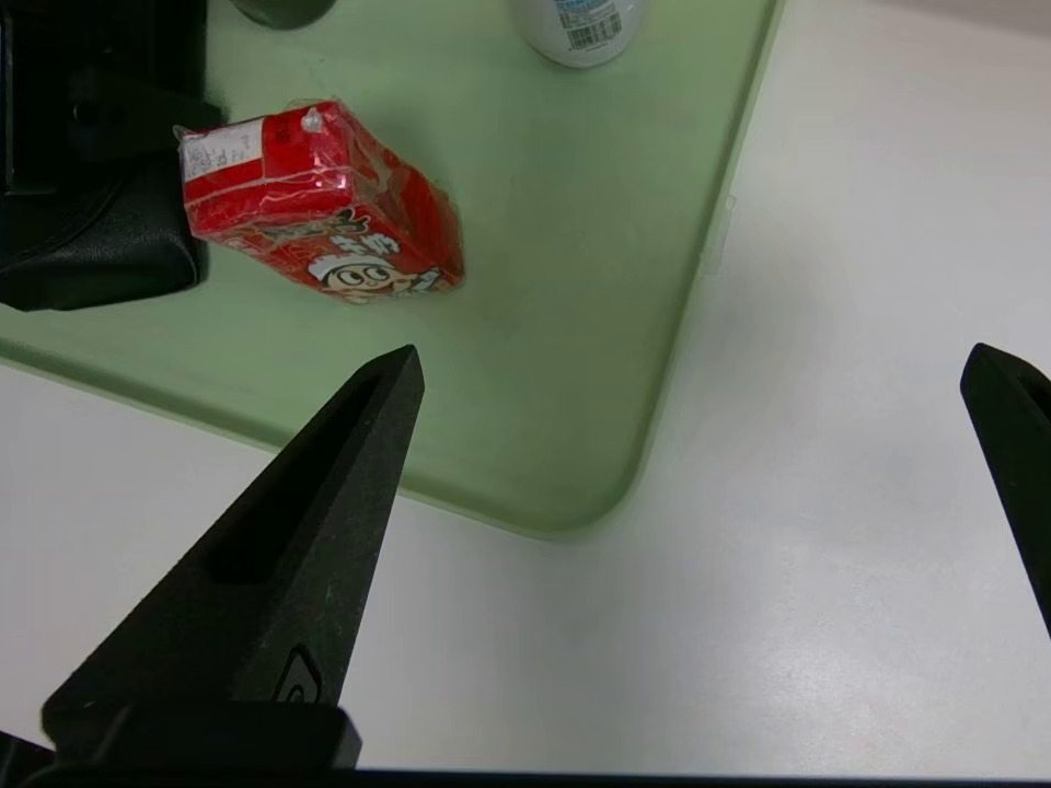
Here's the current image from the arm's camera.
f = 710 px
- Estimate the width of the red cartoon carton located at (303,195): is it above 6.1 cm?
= yes
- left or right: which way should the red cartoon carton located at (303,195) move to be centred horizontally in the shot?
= right
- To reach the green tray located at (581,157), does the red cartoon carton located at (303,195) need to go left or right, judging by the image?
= right
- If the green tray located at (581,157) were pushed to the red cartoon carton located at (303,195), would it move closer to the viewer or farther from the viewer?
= closer
